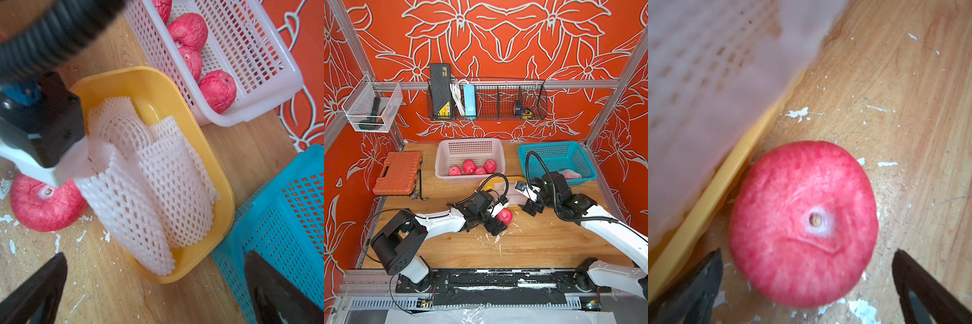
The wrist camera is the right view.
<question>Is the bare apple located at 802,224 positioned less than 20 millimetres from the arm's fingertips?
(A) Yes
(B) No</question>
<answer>(B) No</answer>
